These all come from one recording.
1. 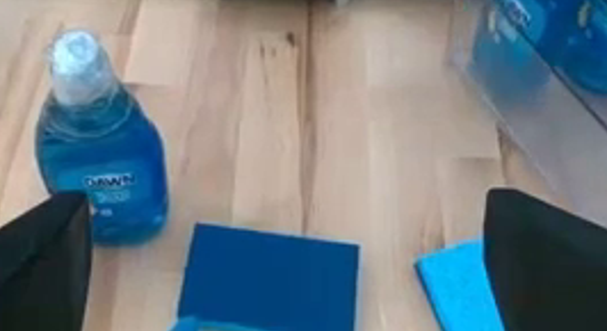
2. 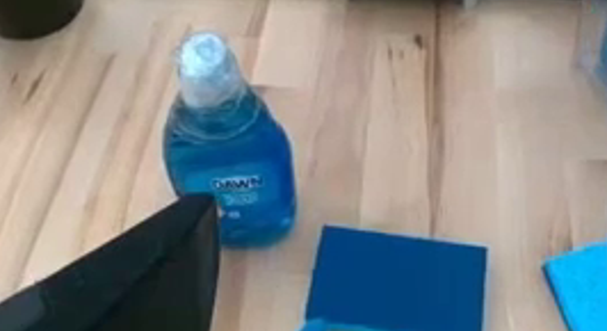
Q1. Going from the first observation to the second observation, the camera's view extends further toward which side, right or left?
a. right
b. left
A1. b

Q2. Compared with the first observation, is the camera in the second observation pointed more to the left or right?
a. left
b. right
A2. a

